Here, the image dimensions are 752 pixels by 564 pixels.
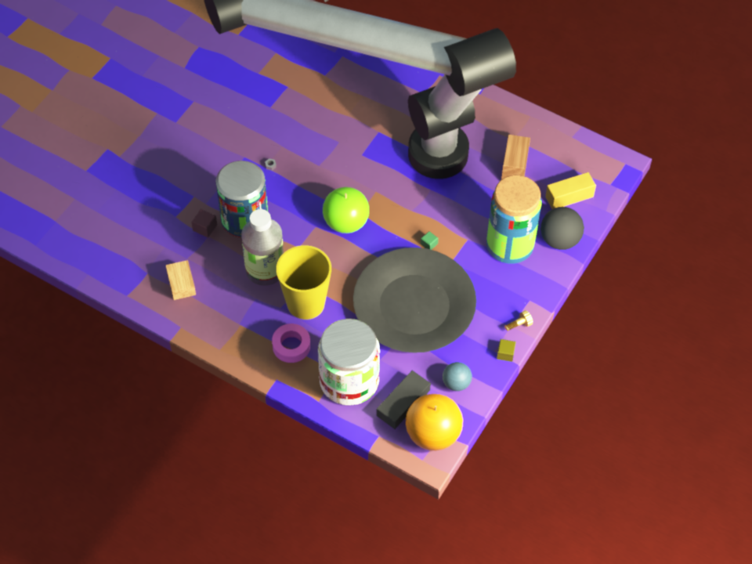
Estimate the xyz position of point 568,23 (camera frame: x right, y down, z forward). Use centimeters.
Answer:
(48.0, -64.4, 391.2)

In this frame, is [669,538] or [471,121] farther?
[669,538]

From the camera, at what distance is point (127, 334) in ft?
11.242

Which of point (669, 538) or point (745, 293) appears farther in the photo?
point (745, 293)

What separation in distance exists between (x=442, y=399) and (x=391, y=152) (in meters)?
0.496

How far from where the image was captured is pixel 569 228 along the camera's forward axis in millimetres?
2380

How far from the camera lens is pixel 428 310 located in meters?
2.366

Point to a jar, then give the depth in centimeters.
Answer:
(513, 219), 231.1 centimeters

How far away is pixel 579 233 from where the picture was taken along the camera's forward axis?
2390 mm

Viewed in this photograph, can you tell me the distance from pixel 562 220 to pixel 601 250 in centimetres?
119.6

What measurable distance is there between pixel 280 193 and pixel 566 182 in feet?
1.480

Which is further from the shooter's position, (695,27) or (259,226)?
(695,27)

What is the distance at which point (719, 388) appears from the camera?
3369 mm

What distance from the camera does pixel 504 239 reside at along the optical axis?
235.8 cm

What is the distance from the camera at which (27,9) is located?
2.682 meters

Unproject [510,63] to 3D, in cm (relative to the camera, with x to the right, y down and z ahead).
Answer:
(18.6, -30.3, 217.3)

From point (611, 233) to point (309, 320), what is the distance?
1386 millimetres

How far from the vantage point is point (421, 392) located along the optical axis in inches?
89.36
